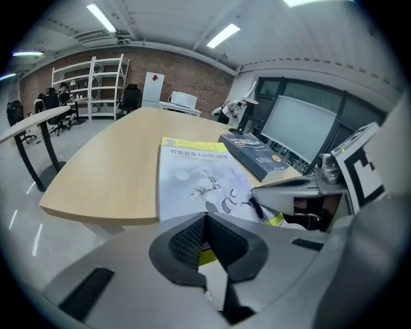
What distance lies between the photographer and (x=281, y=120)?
200.0cm

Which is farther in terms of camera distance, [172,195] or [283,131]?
[283,131]

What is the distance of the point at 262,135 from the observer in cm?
253.7

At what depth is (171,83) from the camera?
2656mm

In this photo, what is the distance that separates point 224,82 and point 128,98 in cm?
344.2

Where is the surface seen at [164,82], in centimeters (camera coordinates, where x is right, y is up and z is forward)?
(-133.4, 277.6, 255.8)

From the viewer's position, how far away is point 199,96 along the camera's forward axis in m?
3.205

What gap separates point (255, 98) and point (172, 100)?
274.1 centimetres

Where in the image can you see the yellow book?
[200, 176]

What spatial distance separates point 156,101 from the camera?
8.030ft

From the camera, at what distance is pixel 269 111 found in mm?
2199

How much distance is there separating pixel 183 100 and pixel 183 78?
6.623 ft

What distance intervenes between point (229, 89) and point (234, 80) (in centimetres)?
37.1

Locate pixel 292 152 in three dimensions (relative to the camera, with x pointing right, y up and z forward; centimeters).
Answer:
(211.7, 29.3, 183.6)

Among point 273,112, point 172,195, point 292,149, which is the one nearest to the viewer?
point 172,195

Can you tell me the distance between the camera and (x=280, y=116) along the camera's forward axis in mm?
2000

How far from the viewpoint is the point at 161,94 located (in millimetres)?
2784

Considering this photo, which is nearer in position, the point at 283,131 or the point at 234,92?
the point at 283,131
